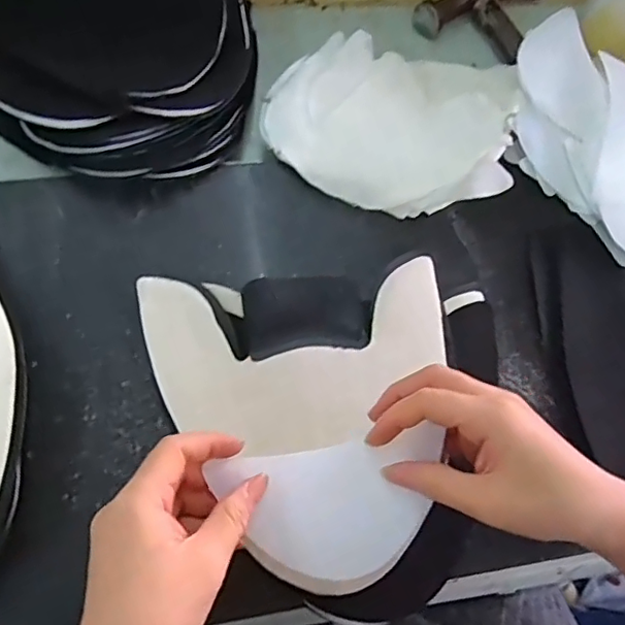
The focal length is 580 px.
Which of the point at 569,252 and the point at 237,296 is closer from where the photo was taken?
the point at 237,296

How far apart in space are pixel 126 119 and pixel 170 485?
0.261 meters

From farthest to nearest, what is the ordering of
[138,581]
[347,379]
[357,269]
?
1. [357,269]
2. [347,379]
3. [138,581]

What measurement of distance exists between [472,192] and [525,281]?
7.5 centimetres

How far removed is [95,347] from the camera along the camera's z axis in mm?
369

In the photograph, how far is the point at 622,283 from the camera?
41.8 centimetres

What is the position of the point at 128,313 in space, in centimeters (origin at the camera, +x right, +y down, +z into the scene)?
(-12.0, 0.0, 37.8)

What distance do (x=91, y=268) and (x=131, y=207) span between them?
0.052 metres

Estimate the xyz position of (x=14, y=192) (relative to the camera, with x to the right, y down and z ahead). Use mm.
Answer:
(-204, -83, 400)

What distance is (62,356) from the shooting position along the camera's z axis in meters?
0.365

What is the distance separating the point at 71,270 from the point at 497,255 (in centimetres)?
29.8

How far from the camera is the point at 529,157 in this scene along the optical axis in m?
0.443

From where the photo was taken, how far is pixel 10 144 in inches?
17.61

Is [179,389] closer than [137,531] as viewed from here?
No

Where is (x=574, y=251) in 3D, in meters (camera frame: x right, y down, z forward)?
(0.192, -0.045, 0.426)

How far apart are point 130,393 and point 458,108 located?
330 millimetres

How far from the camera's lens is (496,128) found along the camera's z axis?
45.0 centimetres

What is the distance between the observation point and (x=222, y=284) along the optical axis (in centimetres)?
38.9

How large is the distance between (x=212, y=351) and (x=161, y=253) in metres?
0.081

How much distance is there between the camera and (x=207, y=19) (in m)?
0.463

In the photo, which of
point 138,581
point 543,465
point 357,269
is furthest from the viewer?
point 357,269

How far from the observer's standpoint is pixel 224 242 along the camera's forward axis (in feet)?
1.335
